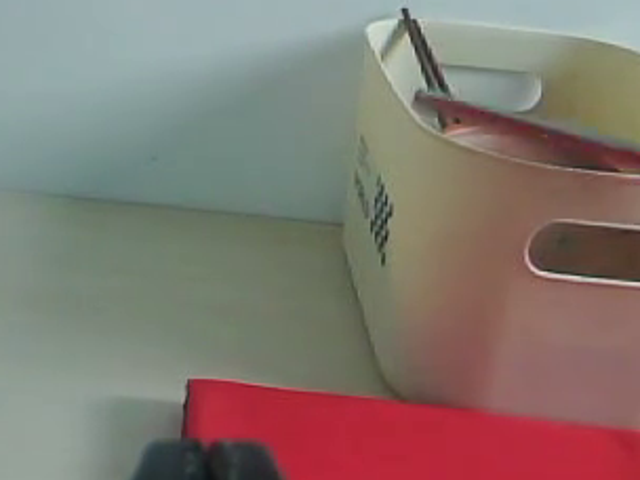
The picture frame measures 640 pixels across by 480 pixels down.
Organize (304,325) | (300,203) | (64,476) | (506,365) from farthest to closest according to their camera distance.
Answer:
(300,203), (304,325), (506,365), (64,476)

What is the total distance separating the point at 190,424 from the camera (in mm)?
459

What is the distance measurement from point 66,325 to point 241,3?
0.216 meters

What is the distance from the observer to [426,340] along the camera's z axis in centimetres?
49.0

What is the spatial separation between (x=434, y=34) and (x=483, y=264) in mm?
214

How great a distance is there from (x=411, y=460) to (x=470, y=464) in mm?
27

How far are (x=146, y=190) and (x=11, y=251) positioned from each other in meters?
0.107

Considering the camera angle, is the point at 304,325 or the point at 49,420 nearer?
the point at 49,420

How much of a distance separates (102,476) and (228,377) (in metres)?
0.098

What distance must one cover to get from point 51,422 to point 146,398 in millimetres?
48

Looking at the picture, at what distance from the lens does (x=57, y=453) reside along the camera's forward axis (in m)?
0.438

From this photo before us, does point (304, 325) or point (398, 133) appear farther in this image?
point (304, 325)

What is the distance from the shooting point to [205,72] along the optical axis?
0.626 meters

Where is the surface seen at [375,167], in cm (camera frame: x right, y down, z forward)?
(2.8, -3.7, 54.0)

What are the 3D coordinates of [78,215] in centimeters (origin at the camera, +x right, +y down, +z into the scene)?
(-15.3, -1.5, 64.6)

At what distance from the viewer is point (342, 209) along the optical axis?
0.684 meters

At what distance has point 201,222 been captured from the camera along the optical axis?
66.3cm

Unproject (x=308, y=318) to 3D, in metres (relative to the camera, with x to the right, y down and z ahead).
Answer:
(-0.007, 0.044, 0.573)

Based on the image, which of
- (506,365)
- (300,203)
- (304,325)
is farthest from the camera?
(300,203)

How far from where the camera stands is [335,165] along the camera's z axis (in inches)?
26.22

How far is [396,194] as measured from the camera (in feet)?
1.626

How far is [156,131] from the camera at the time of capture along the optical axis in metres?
0.644

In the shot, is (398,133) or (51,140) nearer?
(398,133)
